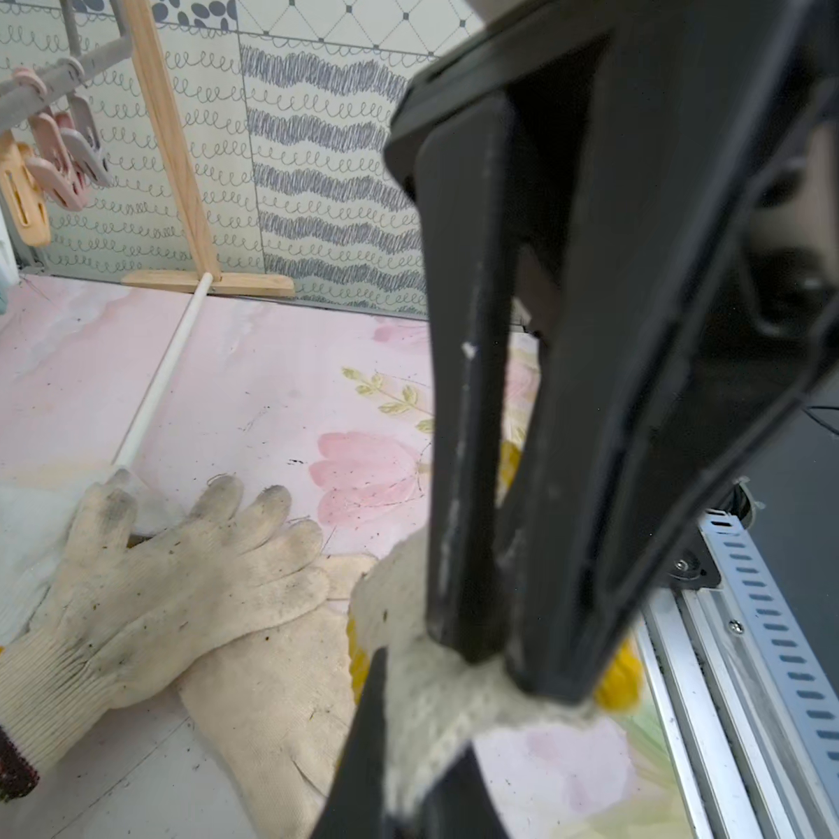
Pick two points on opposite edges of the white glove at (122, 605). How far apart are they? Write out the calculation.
Actual span ~ 11.5 cm
Edges: (72, 526), (171, 681)
Apparent span = sqrt((171 - 72)**2 + (681 - 526)**2) = 184 px
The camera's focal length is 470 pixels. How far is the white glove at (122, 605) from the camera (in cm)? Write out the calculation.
Distance from the camera = focal length * actual span / apparent span = 470 * 11.5 / 184 = 29.4 cm
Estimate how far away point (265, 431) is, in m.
0.448
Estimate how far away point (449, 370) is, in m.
0.074
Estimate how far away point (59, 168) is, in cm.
28.4
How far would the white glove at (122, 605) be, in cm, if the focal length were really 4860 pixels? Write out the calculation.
Distance from the camera = focal length * actual span / apparent span = 4860 * 11.5 / 184 = 303.8 cm
